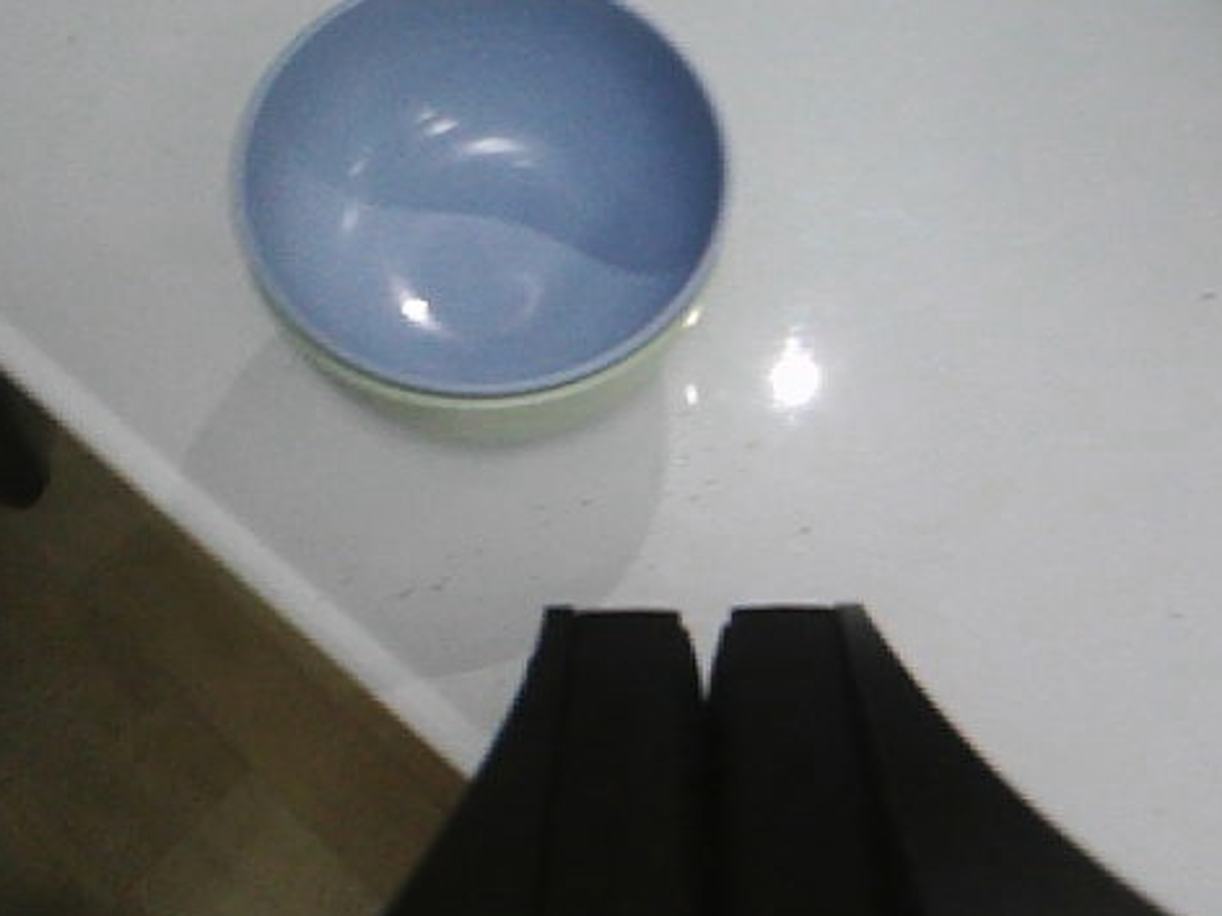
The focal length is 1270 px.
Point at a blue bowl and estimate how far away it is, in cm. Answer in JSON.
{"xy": [478, 182], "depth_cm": 40.7}
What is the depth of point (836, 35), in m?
0.50
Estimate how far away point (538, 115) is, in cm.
40.2
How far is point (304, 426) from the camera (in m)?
0.39
